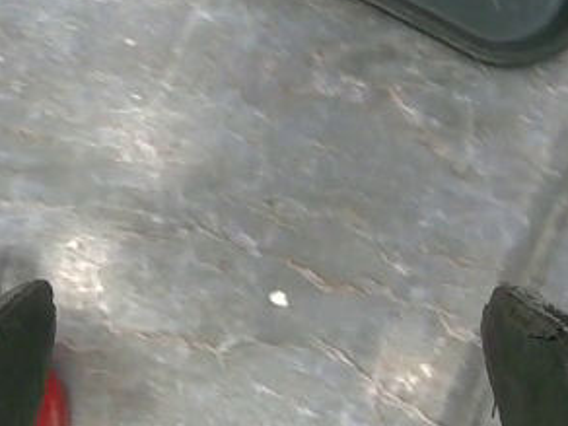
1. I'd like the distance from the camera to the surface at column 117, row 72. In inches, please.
Roughly 13.9 in.
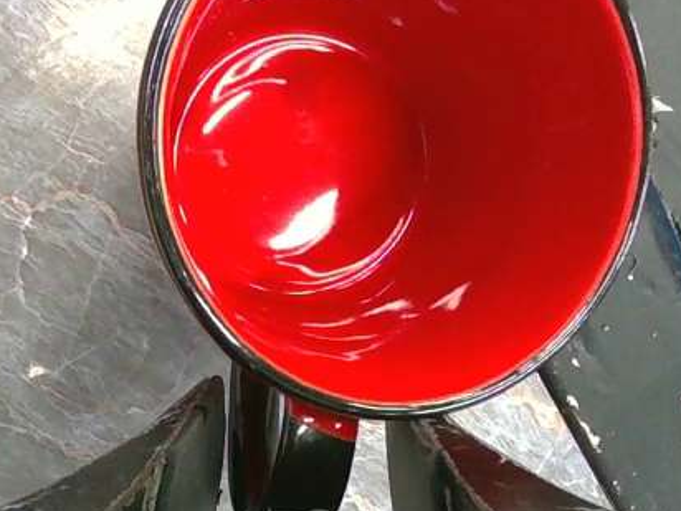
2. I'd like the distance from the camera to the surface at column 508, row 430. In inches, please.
Roughly 8.6 in.
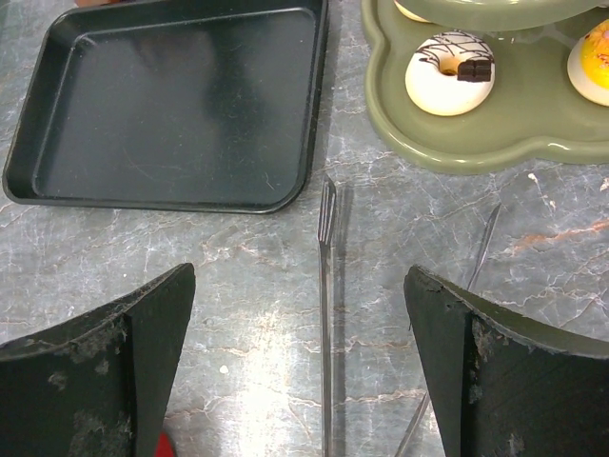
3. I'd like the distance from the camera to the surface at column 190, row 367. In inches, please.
Roughly 12.5 in.
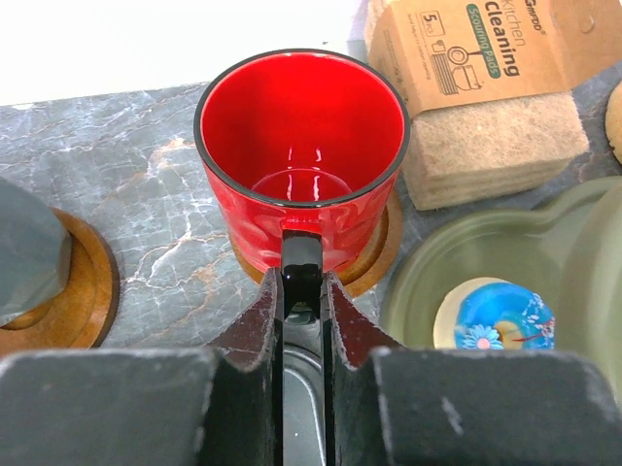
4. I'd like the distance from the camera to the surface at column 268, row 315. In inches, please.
Roughly 3.9 in.
